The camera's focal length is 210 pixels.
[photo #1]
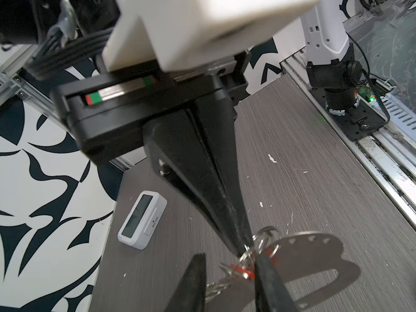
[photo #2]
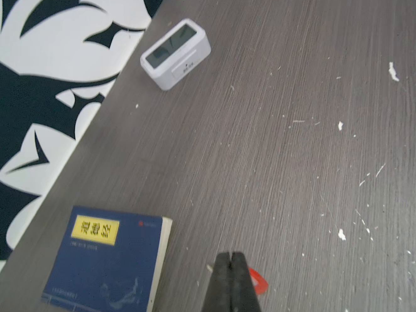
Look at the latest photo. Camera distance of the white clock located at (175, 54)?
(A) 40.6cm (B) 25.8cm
A

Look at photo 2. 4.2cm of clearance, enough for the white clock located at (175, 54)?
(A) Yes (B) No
B

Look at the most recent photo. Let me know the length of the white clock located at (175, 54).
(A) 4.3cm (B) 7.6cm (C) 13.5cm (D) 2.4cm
C

